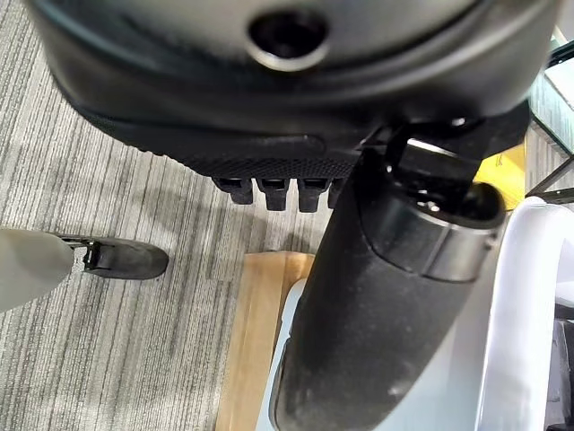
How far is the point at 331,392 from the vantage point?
0.069 meters

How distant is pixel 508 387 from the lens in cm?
12.6

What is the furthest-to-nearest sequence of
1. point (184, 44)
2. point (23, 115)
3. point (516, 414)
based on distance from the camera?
point (23, 115) → point (516, 414) → point (184, 44)

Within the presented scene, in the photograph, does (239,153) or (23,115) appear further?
(23,115)

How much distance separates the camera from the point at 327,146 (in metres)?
0.064

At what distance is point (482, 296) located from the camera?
0.149 metres

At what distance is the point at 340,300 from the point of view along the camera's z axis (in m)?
0.060

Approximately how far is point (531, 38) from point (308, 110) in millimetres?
37

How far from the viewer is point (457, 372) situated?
148 millimetres

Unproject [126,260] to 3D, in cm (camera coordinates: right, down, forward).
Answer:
(-29.8, 5.9, 46.7)

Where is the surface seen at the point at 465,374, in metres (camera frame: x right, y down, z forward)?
(0.087, 0.078, 0.143)

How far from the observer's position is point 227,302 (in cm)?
53.0

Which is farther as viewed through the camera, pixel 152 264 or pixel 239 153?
pixel 152 264

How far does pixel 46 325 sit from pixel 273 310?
364 millimetres

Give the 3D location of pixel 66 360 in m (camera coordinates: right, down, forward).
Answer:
(-0.382, 0.219, 0.441)

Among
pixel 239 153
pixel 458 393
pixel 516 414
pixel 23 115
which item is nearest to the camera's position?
pixel 239 153

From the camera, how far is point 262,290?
1.612ft

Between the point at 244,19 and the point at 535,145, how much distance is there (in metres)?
1.544

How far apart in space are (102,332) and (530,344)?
22.39 inches

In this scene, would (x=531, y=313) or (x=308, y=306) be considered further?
(x=531, y=313)

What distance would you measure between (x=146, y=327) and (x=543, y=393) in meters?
0.536

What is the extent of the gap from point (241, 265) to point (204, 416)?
11.20 inches

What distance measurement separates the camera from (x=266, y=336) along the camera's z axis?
0.451 meters
